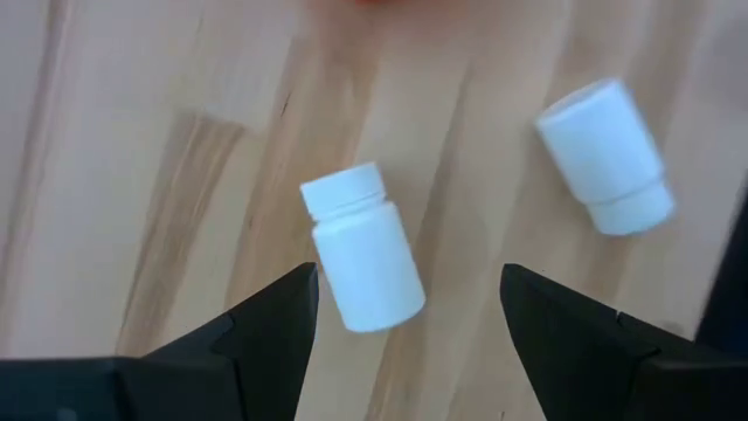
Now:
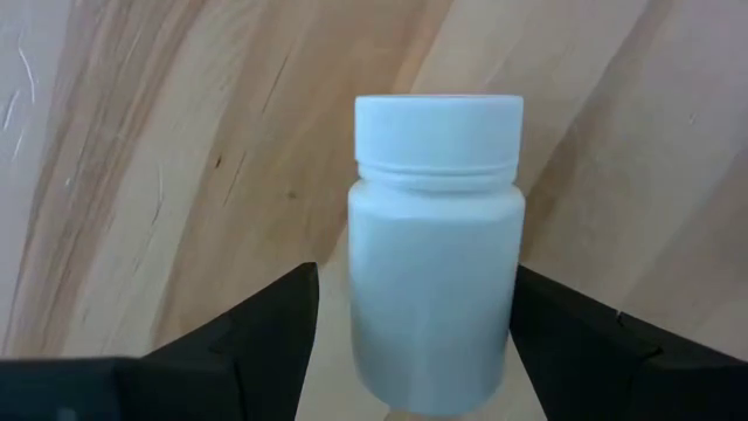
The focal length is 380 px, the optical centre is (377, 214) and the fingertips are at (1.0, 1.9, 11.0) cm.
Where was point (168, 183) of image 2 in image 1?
[220, 244]
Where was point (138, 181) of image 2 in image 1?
[201, 248]
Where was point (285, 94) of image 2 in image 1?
[284, 179]
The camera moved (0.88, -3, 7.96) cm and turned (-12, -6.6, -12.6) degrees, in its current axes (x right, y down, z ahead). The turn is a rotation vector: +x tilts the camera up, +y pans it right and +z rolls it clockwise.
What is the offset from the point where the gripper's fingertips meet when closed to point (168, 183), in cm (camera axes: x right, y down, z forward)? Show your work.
Match in image 1: (220, 244)
Lens distortion: small
Corrected for the turn = (220, 244) rotated by (12, 6.6, 12.6) degrees = (273, 135)
Shift in x = 273 − 168 = 105 px
Pixels from centre = 273 − 377 = -104 px
Depth = (focal length × move right − pixels from centre × move ahead) / shift = (380 × 0.88 − (-104) × 7.96) / 105 = (334.4 − (-827.84)) / 105 = 1162.24 / 105 = 11.1 cm
Right of the camera = (x − centre x) × depth / focal length = (168 − 377) × 11.1 / 380 = -6.1 cm
Down from the camera = (y − centre y) × depth / focal length = (183 − 214) × 11.1 / 380 = -0.9 cm
From the fingertips = (right, down, depth) − fingertips = (-6.1, -0.9, 11.1) − (1.0, 1.9, 11.0) = (-7.1, -2.8, 0.1) cm
Between the fingers? no
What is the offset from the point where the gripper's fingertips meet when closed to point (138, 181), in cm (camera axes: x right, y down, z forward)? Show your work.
Match in image 1: (201, 248)
Lens distortion: small
Corrected for the turn = (201, 248) rotated by (12, 6.6, 12.6) degrees = (255, 135)
Shift in x = 255 − 138 = 117 px
Pixels from centre = 255 − 377 = -122 px
Depth = (focal length × move right − pixels from centre × move ahead) / shift = (380 × 0.88 − (-122) × 7.96) / 117 = (334.4 − (-971.12)) / 117 = 1305.52 / 117 = 11.2 cm
Right of the camera = (x − centre x) × depth / focal length = (138 − 377) × 11.2 / 380 = -7.0 cm
Down from the camera = (y − centre y) × depth / focal length = (181 − 214) × 11.2 / 380 = -1.0 cm
From the fingertips = (right, down, depth) − fingertips = (-7.0, -1.0, 11.2) − (1.0, 1.9, 11.0) = (-8.0, -2.9, 0.2) cm
Between the fingers? no
